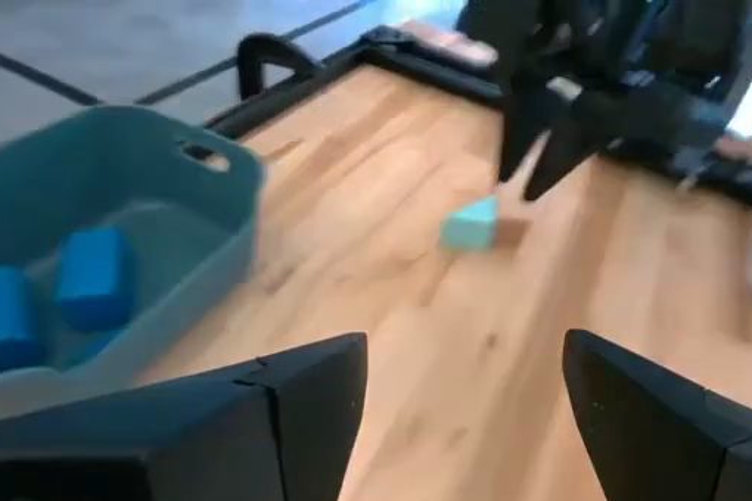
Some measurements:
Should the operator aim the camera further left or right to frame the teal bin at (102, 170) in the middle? left
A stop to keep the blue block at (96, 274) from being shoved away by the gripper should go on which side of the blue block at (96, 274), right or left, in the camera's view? left
